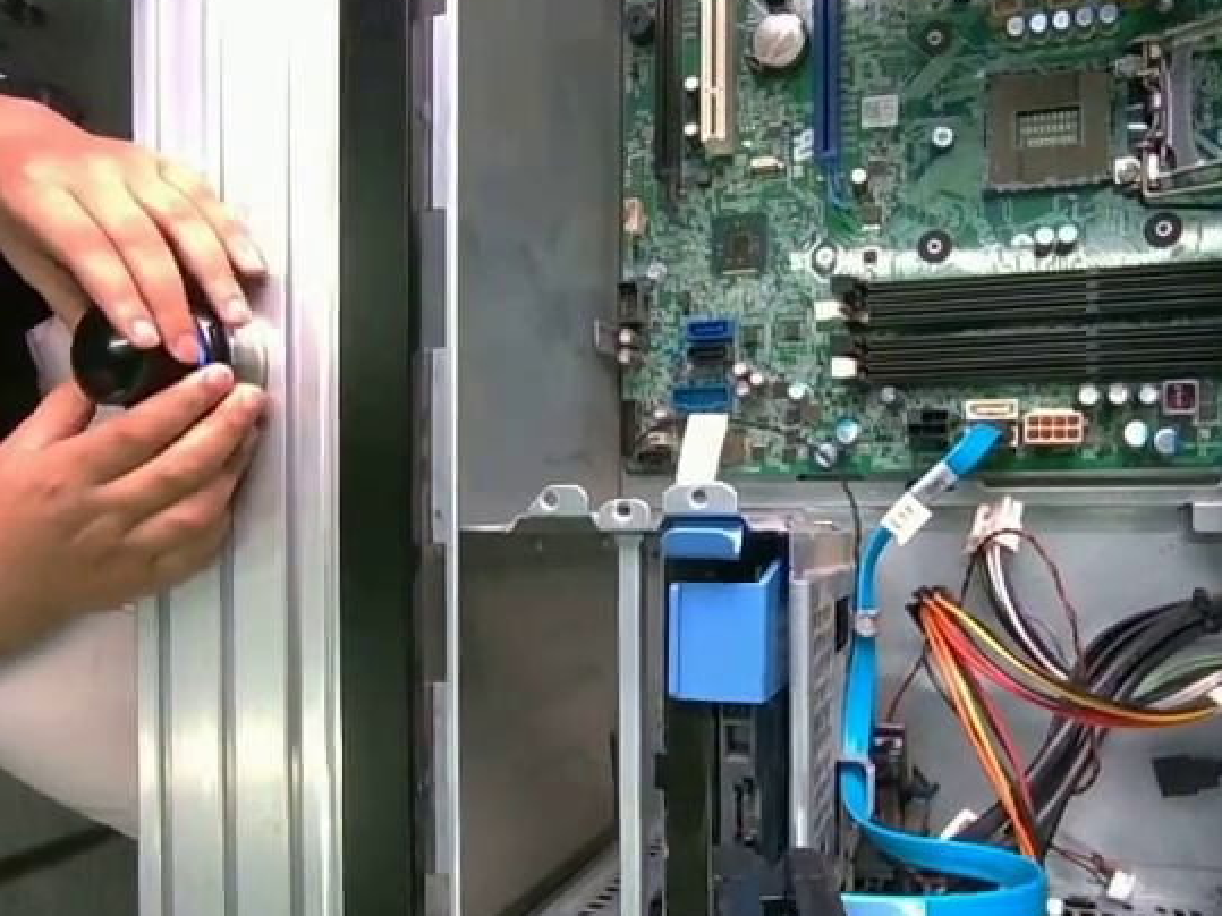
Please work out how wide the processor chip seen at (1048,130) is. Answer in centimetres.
3.9 centimetres
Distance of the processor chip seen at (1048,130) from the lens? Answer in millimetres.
306 millimetres
